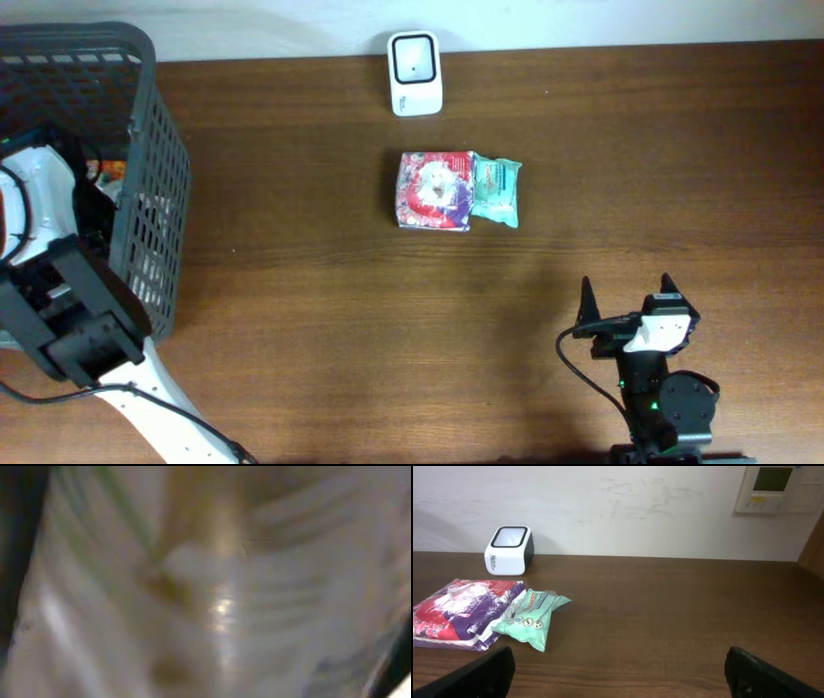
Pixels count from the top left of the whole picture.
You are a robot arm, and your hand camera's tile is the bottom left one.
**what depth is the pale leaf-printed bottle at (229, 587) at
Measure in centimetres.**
8.5

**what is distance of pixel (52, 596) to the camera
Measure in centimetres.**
8.6

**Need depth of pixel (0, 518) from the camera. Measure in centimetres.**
8.5

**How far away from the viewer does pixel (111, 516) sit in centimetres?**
8.0

